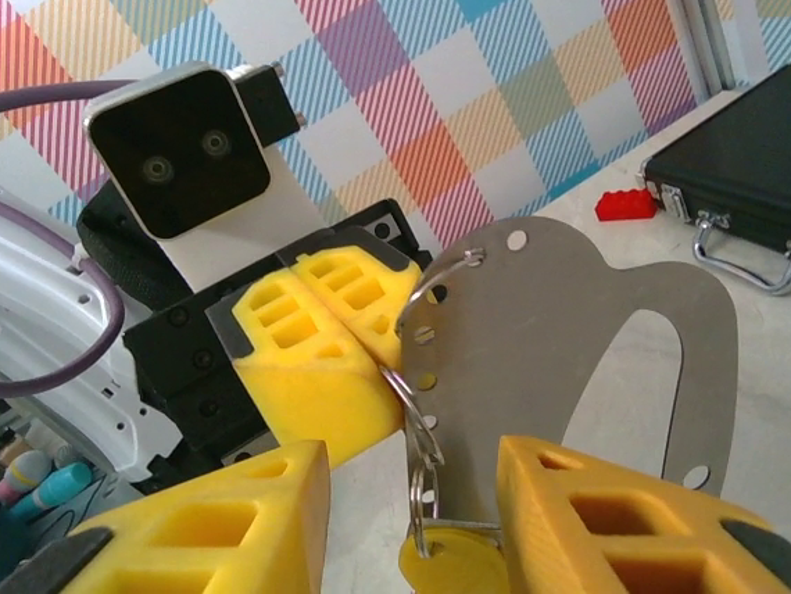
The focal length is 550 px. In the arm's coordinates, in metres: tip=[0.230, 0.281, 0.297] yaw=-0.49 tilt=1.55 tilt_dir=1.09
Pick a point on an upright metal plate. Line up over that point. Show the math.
Upright metal plate: pixel (576, 344)
Spot straight below the gripper: (466, 542)
Error right in the picture ≈ 0.033 m
Error up in the picture ≈ 0.023 m
Picture right, in the arm's axes = (cos(yaw), sin(yaw)) = (cos(-0.49), sin(-0.49)) = (0.882, -0.471)
Picture up, in the arm's axes = (-sin(yaw), cos(yaw)) = (0.471, 0.882)
Move = error right × picture right + error up × picture up = 0.033 × (0.882, -0.471) + 0.023 × (0.471, 0.882) = (0.040, 0.005) m
Goal = tip + move = (0.230, 0.281) + (0.040, 0.005) = (0.270, 0.286) m
Distance to move = √(0.040² + 0.005²) = 0.040 m
Lined up to begin with (within 0.02 m)? 0.040 ≥ 0.02, so no
